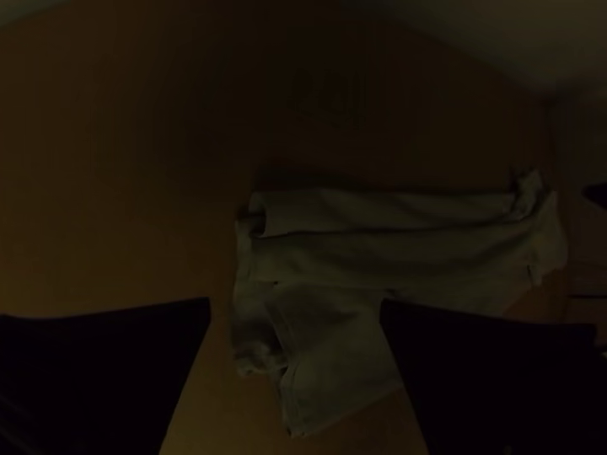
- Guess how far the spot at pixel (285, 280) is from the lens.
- 0.203 meters
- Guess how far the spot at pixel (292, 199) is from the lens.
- 0.210 meters
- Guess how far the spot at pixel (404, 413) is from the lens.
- 0.255 meters
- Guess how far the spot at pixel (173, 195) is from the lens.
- 0.177 meters
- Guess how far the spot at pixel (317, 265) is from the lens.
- 0.214 meters
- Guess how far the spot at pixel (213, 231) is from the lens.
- 0.187 meters
